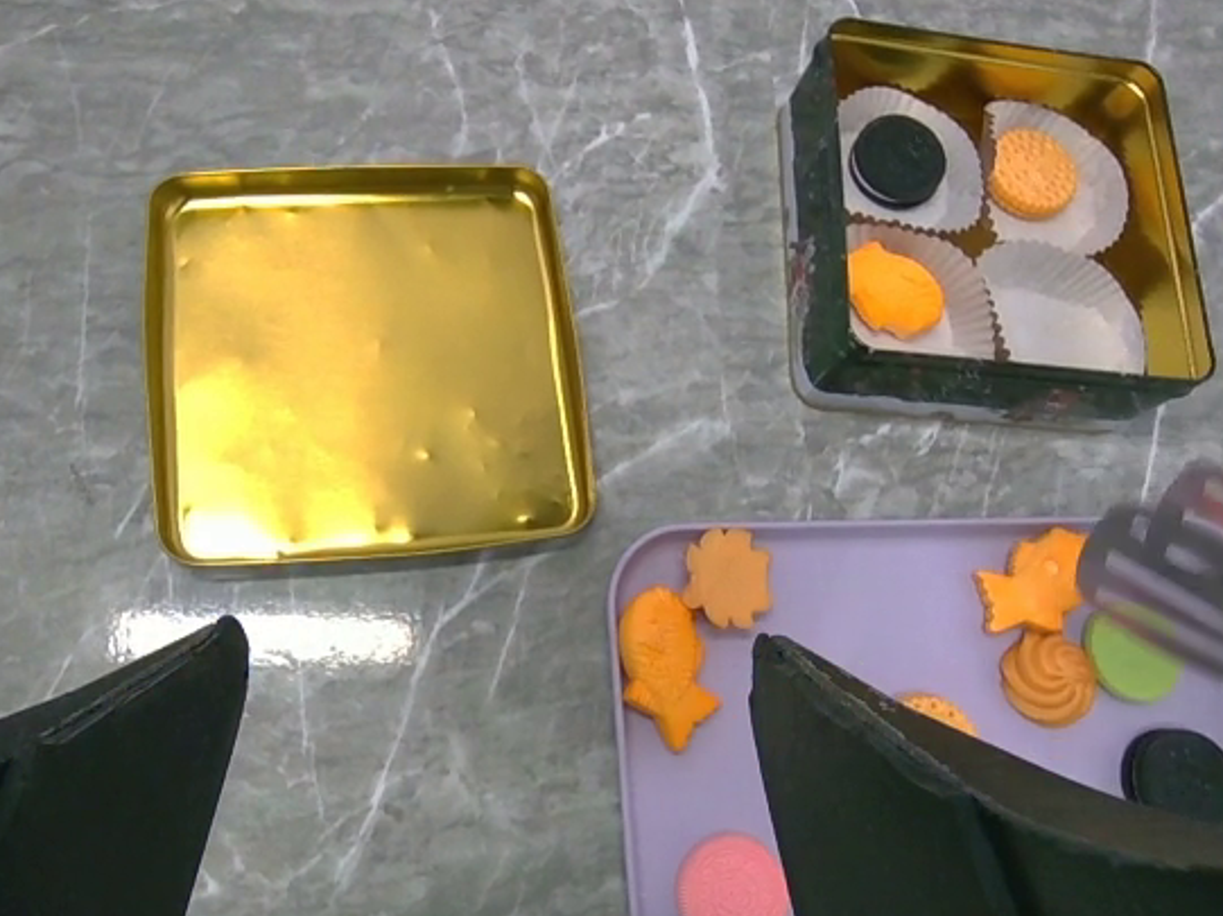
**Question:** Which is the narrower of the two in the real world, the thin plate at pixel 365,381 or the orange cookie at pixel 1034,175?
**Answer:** The orange cookie

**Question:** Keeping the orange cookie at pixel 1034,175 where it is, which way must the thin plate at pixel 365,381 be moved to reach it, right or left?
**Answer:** Right

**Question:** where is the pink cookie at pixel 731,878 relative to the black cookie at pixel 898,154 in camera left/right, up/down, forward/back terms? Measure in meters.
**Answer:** 0.102 meters left / 0.318 meters down / 0.087 meters back

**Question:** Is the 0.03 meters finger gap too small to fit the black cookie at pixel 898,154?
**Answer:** Yes

